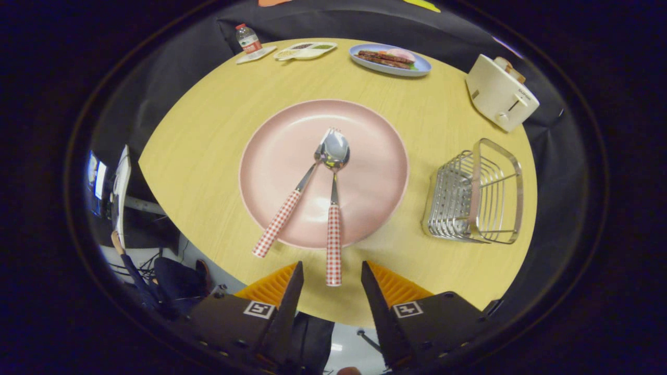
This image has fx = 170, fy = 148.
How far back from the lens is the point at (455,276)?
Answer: 16.0 cm.
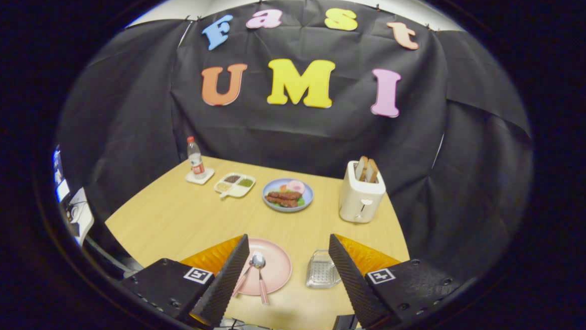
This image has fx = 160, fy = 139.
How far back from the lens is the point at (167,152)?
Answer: 88.7 cm.
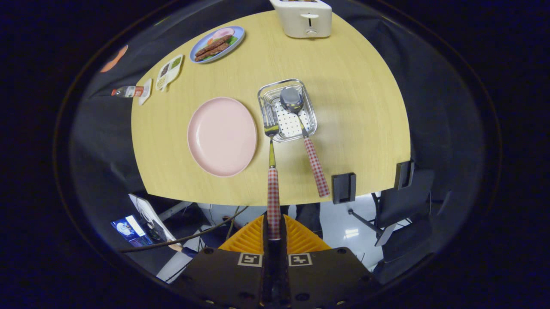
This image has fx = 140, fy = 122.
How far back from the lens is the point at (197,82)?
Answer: 30.1 cm.
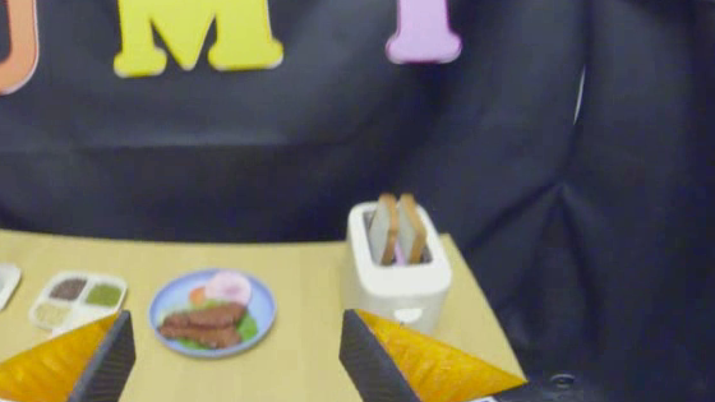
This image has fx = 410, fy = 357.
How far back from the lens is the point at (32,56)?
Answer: 57.8 cm.
